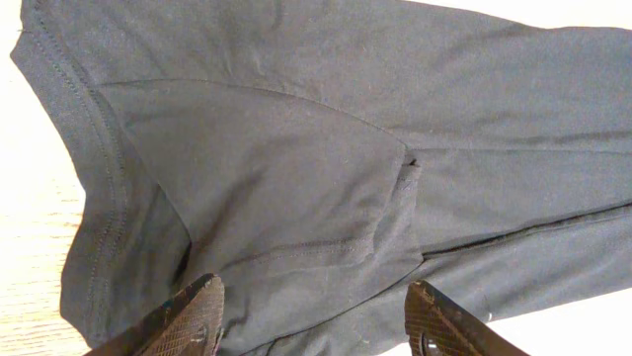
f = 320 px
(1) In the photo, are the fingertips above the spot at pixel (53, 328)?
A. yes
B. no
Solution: A. yes
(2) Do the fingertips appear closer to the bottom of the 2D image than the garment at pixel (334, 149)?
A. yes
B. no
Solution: A. yes
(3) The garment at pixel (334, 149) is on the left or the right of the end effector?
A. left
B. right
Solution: B. right
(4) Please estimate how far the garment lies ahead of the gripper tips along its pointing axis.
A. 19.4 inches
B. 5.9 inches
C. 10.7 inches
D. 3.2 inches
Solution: B. 5.9 inches
